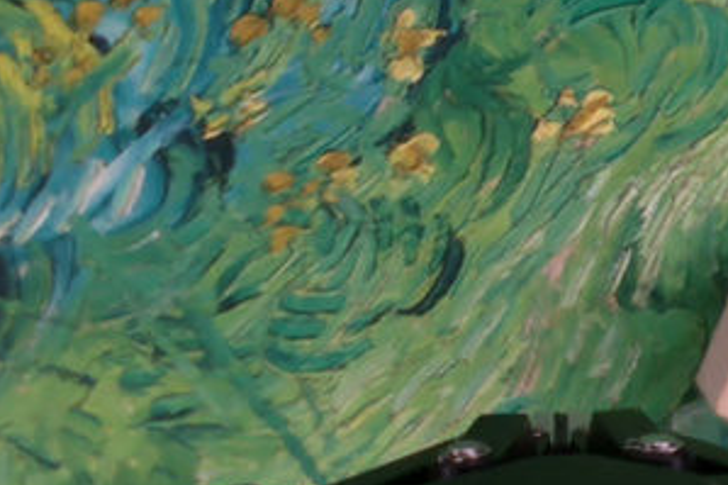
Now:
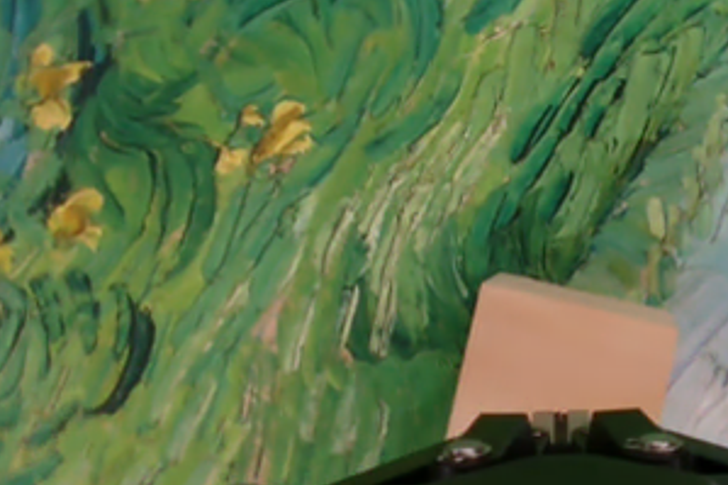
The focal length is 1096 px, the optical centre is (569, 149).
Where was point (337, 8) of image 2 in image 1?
[650, 22]
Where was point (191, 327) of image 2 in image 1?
[494, 258]
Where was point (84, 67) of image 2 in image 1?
[439, 34]
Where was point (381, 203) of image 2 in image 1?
[660, 186]
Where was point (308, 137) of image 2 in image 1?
[611, 122]
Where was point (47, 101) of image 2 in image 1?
[404, 57]
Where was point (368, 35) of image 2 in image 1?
[672, 48]
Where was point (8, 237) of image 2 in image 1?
[356, 162]
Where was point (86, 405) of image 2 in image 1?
[399, 306]
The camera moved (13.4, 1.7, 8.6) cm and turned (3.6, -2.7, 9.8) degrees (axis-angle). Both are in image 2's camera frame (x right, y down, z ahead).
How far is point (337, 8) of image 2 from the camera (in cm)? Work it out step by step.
In image 1: (650, 22)
Lens distortion: small
Corrected for the turn = (650, 22) rotated by (-3.6, 2.7, -9.8) degrees = (684, 74)
Shift in x = 684 - 337 = 347 px
Pixels from centre = 684 - 569 = 115 px
Depth = (focal length · move right - pixels from centre · move ahead) / shift = (1096 · 13.4 - 115 · 8.6) / 347 = (14686.4 - 989) / 347 = 13697.4 / 347 = 39.5 cm
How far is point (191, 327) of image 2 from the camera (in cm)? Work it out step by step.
In image 1: (494, 258)
Lens distortion: small
Corrected for the turn = (494, 258) rotated by (-3.6, 2.7, -9.8) degrees = (571, 334)
Shift in x = 571 - 191 = 380 px
Pixels from centre = 571 - 569 = 2 px
Depth = (focal length · move right - pixels from centre · move ahead) / shift = (1096 · 13.4 - 2 · 8.6) / 380 = (14686.4 - 17.2) / 380 = 14669.2 / 380 = 38.6 cm
